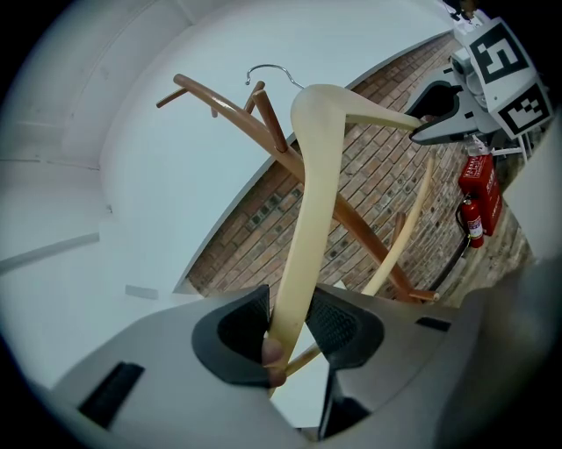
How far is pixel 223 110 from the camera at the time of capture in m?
0.20

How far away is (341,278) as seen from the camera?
65.7cm

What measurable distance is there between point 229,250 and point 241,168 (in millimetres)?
455

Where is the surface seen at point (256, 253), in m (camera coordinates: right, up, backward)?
(-0.138, -0.163, -0.693)

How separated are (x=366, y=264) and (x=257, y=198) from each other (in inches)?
26.43

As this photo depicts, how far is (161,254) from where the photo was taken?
0.62 metres

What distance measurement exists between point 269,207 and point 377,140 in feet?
2.14

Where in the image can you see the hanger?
(312, 176)

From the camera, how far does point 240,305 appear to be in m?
0.06

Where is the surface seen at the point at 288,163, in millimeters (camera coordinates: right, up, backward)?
(9, 94, -200)

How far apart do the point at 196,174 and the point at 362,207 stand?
2.575 feet

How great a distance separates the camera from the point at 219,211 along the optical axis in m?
0.53

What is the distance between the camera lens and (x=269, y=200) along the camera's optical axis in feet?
2.10

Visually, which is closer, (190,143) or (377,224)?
(190,143)

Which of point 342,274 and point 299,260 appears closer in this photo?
point 299,260

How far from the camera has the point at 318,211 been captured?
84mm

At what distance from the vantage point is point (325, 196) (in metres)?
0.08

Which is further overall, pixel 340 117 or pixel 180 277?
pixel 180 277
